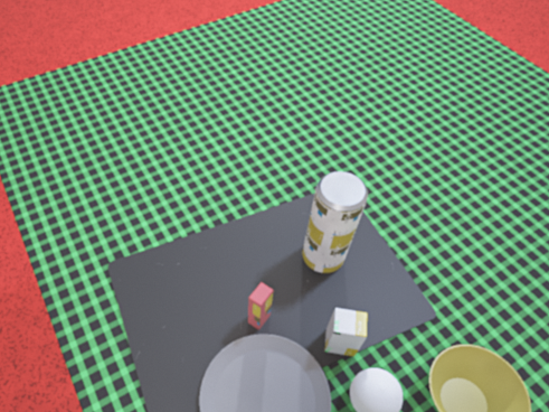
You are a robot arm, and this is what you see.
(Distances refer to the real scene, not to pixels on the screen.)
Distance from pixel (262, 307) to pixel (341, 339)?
8.9 cm.
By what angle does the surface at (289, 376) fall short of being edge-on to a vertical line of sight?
90 degrees.
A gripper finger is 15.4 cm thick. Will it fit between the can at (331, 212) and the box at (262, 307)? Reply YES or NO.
NO.
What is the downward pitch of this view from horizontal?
52 degrees.
